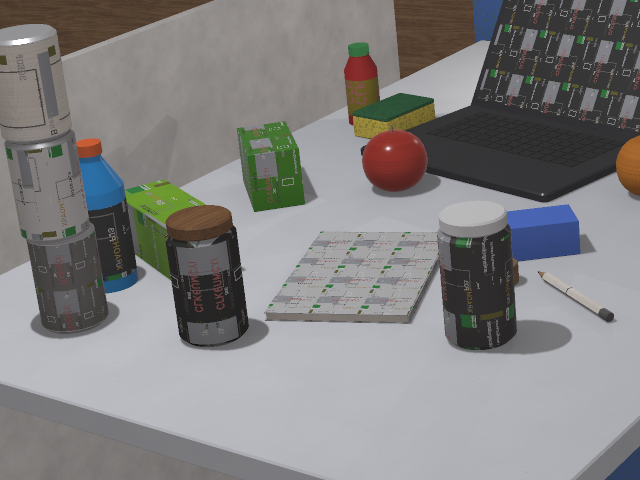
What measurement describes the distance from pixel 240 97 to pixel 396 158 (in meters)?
0.575

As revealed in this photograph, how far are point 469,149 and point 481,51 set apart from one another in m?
0.538

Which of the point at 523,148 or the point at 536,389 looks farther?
the point at 523,148

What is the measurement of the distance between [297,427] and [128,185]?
0.938 metres

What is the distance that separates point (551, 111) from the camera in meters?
2.216

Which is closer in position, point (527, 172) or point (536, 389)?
point (536, 389)

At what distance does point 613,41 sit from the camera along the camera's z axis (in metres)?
2.166

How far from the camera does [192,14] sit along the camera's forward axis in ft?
7.873

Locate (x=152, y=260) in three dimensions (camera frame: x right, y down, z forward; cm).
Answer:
(-19.8, 2.4, 188.3)

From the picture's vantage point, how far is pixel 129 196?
1.927 metres

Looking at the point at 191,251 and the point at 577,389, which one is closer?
the point at 577,389

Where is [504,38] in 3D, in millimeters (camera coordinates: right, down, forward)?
(267, -291, 2305)

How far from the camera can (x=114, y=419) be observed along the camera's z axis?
1.543m

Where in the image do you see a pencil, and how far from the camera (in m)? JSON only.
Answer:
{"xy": [577, 296], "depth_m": 1.667}

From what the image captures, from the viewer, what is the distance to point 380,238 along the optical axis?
1.874m

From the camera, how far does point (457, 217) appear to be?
5.122 feet

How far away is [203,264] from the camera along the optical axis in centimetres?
162.4

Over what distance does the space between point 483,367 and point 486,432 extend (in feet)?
0.430
